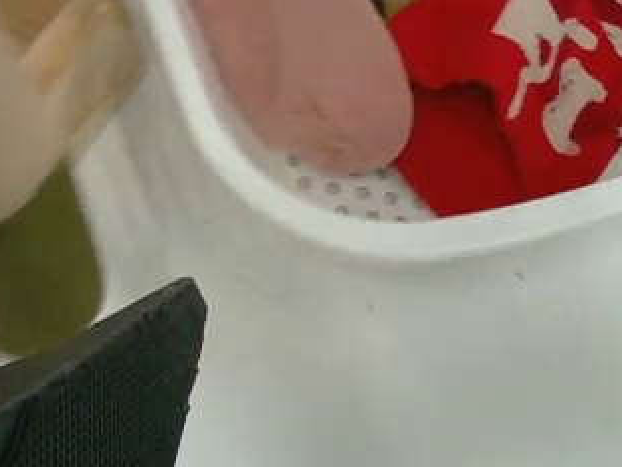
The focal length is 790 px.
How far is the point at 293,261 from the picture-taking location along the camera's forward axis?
1.069 feet

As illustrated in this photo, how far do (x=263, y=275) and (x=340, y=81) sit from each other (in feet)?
0.273

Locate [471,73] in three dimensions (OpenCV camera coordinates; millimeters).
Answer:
(59, -59, 286)

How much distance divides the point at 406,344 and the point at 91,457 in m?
0.212

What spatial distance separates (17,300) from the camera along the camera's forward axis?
242mm

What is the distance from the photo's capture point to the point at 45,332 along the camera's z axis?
258mm

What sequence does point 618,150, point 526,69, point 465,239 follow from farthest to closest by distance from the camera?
point 618,150 → point 526,69 → point 465,239

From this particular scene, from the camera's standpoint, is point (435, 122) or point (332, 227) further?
point (435, 122)

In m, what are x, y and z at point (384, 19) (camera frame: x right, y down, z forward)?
(0.032, -0.092, 0.334)

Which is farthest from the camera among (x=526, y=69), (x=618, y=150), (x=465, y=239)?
(x=618, y=150)

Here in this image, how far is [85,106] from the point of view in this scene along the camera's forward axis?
1.085 ft

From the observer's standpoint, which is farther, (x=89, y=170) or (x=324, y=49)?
(x=89, y=170)

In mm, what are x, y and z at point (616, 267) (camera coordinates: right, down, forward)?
(130, 15, 323)

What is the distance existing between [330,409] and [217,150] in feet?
0.369

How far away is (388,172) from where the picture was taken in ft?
1.102

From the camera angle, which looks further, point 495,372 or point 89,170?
point 89,170

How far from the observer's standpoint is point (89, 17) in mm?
309

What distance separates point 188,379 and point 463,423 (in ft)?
0.574

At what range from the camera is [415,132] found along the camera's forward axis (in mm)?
317

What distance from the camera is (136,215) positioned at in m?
0.335

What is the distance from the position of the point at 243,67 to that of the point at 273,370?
0.415 feet

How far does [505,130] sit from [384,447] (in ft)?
0.421

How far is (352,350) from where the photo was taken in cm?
31.1
